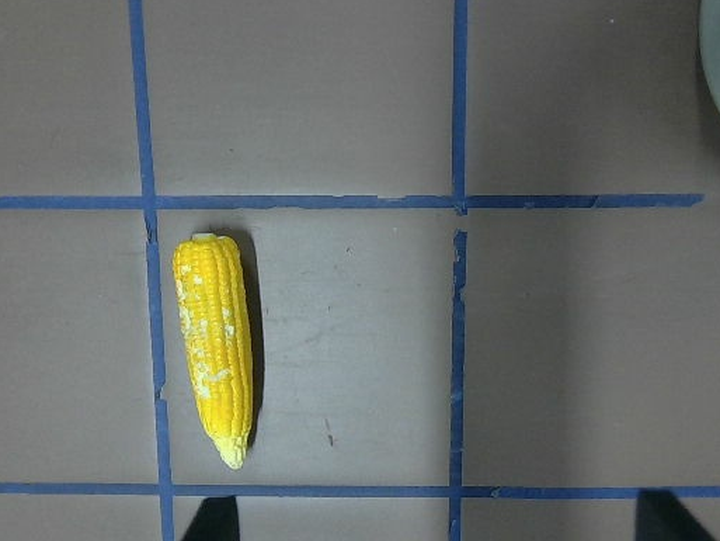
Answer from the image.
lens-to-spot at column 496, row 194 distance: 0.492 m
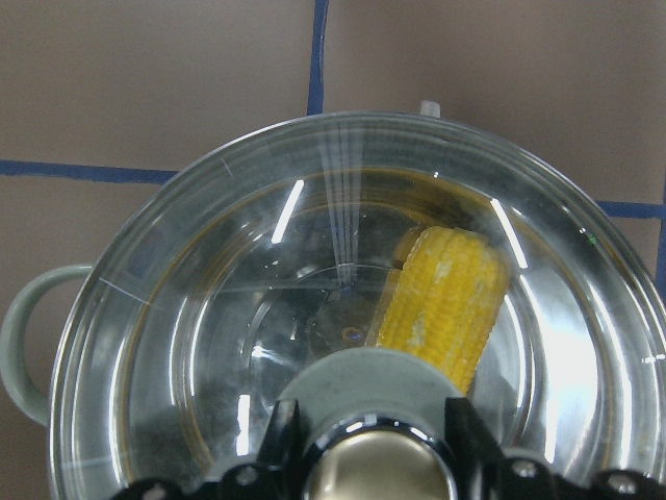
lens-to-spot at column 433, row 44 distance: 0.316 m
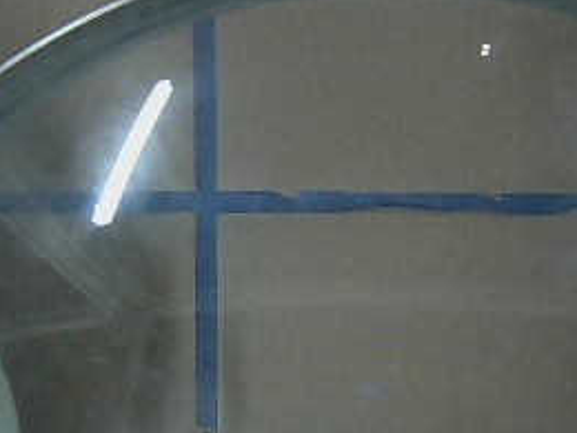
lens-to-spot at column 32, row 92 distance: 0.177 m
